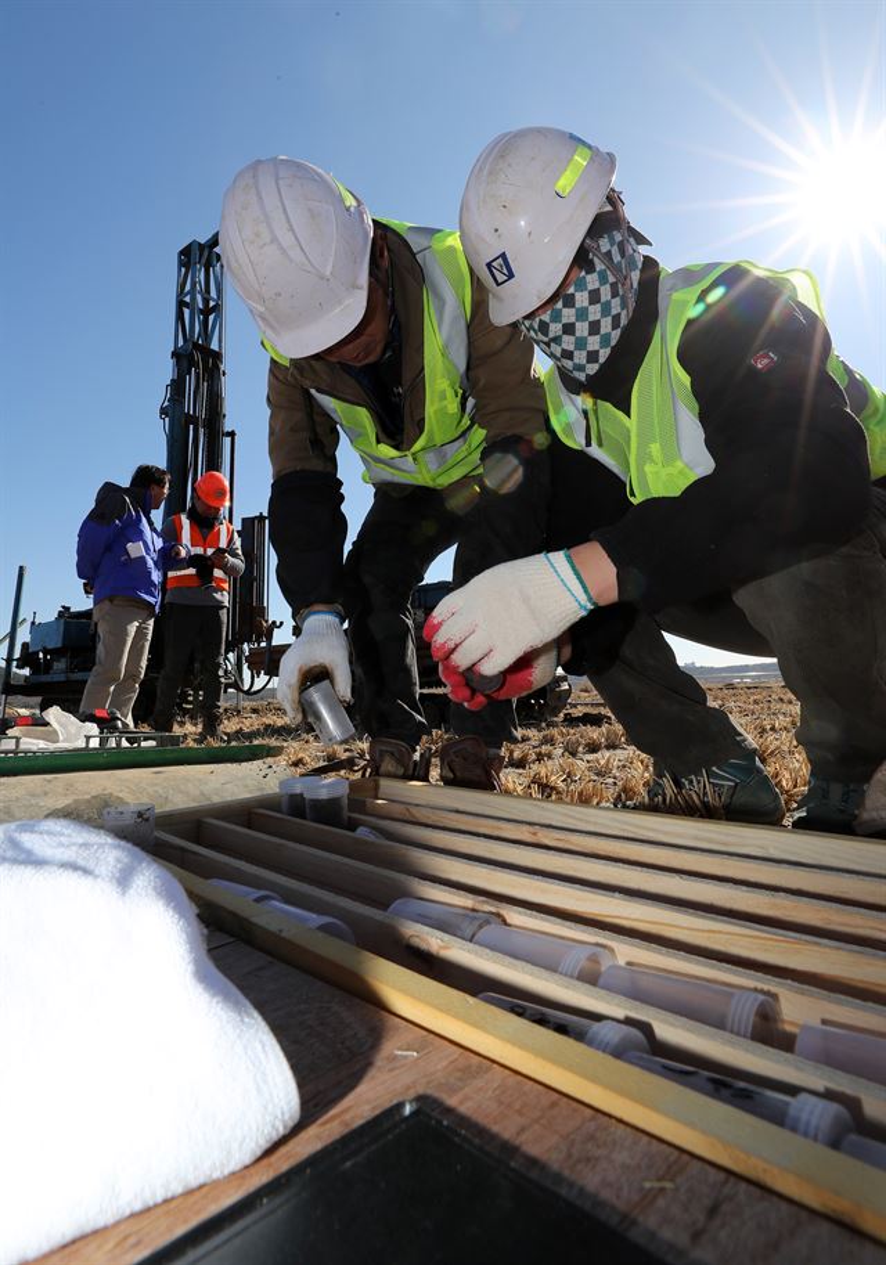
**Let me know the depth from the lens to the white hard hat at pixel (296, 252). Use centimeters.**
~115.0 centimeters

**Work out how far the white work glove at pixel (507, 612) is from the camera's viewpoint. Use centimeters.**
~96.8 centimeters

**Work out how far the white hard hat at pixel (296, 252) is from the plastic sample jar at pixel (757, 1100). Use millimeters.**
~1078 millimeters

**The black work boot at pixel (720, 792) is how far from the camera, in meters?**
~1.218 meters

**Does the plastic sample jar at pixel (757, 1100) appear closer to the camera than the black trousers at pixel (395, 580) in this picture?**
Yes

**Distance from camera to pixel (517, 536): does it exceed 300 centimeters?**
No

